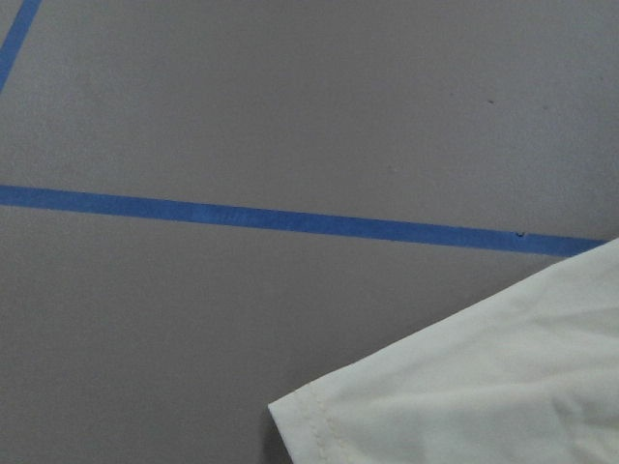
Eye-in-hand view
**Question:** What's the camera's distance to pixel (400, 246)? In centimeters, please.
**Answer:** 20.3 cm from the camera.

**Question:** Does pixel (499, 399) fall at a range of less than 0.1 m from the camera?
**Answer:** No

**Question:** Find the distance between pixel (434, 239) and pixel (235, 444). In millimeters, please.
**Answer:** Looks like 120 mm.

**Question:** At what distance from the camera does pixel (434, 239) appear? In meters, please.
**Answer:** Around 0.205 m.

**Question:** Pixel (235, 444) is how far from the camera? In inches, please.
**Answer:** Its depth is about 6.6 in.

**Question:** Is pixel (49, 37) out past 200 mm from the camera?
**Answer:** Yes

